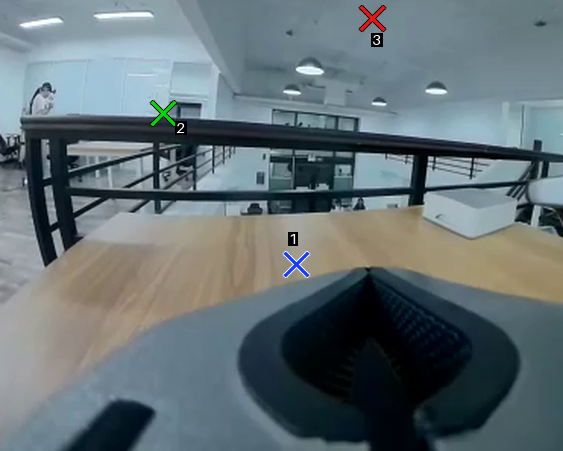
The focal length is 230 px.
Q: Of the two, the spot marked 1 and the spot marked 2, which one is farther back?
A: The spot marked 2
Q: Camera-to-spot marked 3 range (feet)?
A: 9.8 ft
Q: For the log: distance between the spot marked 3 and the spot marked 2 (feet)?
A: 15.5 ft
